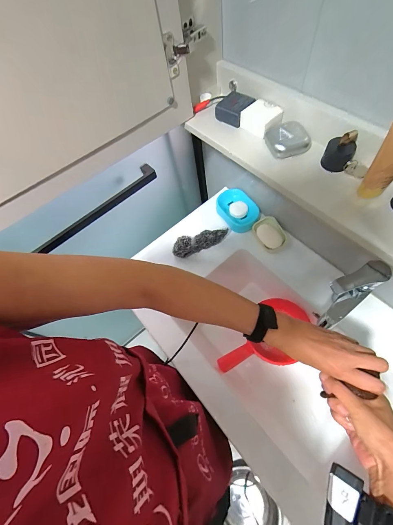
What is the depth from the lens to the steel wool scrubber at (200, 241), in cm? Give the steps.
Edges: (172, 248), (228, 234)
Physical size across the line of sight ≈ 17.3 cm
Size in the image = √((228 − 172)² + (248 − 234)²) = 58 px
Focal length ≈ 250 px
Depth = focal length × physical size ÷ size in the image = 250 × 17.3 ÷ 58 = 74.6 cm
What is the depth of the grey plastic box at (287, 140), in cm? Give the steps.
Edges: (266, 145), (308, 133)
Physical size across the line of sight ≈ 8.2 cm
Size in the image = √((308 − 266)² + (145 − 133)²) = 44 px
Depth = focal length × physical size ÷ size in the image = 250 × 8.2 ÷ 44 = 46.6 cm
